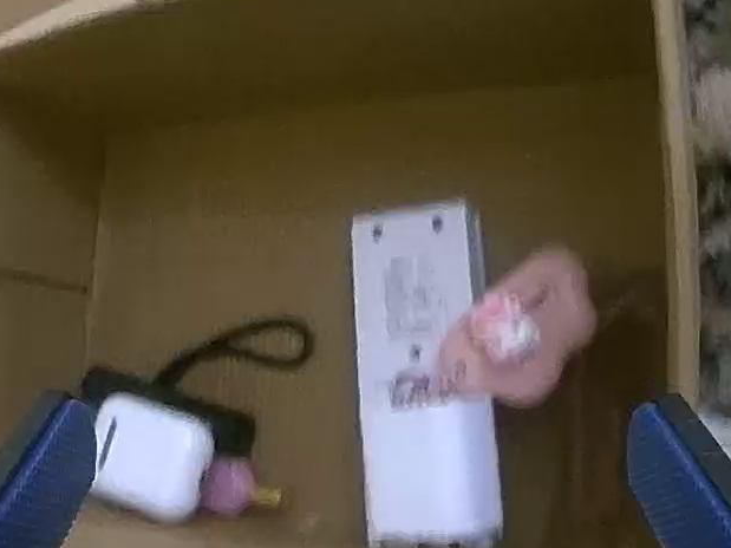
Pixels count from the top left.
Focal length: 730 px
Q1. Where would you grab the pink toy near (533, 321), its right or left side, to pull it in toward the middle of the image?
A1. left

Q2. From which side should air be blown at the cardboard box near (165, 135) to move it toward the photo's middle, right or left?
A2. left

